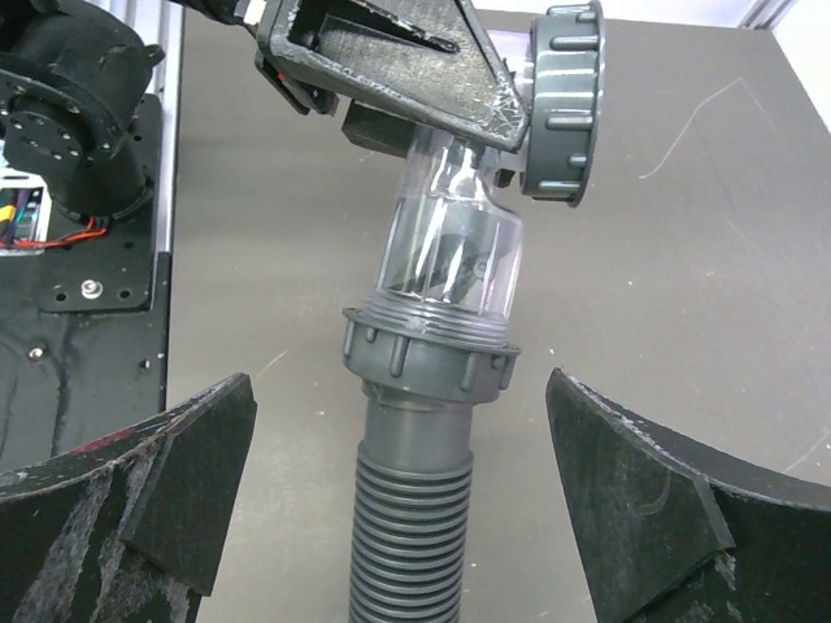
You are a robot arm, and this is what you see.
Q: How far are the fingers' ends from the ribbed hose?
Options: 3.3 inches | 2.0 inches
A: 2.0 inches
